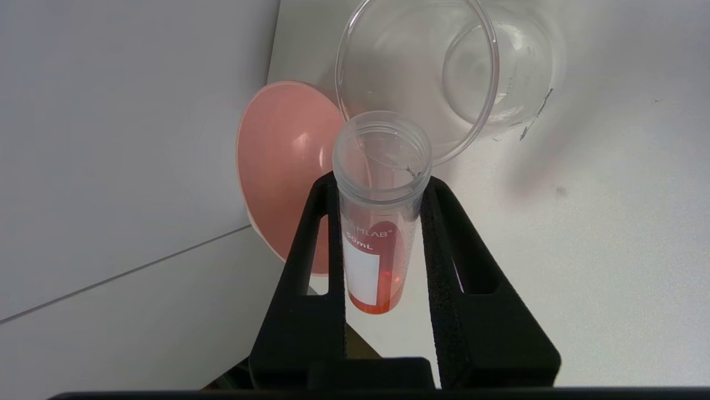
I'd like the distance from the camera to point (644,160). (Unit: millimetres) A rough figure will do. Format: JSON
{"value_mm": 192}

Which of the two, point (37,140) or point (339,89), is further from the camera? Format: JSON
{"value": "point (37,140)"}

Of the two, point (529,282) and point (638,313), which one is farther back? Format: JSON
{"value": "point (529,282)"}

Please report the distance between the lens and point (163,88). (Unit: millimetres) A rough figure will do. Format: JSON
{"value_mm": 297}

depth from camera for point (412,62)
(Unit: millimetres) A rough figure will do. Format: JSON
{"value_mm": 262}

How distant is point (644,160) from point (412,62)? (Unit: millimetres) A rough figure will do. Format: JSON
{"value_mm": 155}

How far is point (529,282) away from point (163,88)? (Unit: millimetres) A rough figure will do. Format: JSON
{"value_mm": 324}

